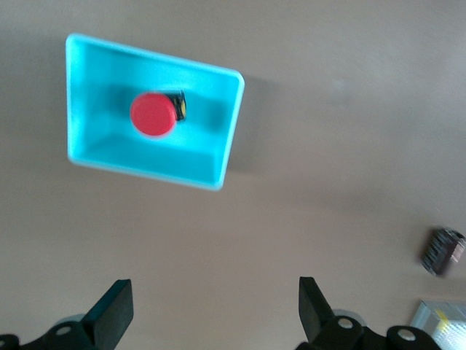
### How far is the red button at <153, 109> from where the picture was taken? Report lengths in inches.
9.1 inches

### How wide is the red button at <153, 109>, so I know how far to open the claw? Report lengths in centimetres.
3.7 centimetres

